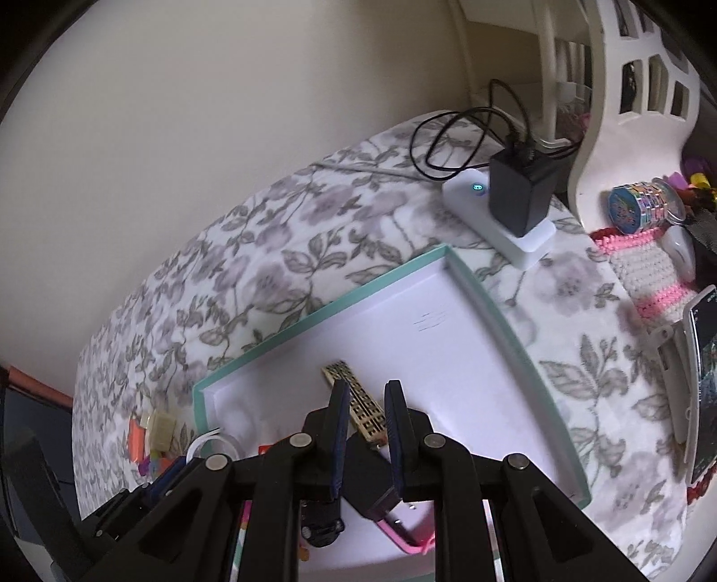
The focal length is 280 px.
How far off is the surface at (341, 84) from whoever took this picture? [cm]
32.3 centimetres
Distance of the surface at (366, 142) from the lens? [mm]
373 millimetres
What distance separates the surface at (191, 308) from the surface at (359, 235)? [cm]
27.0 centimetres
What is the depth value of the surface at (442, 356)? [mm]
210 millimetres
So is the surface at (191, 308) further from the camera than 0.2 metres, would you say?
yes
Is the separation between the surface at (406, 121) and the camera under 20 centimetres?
no
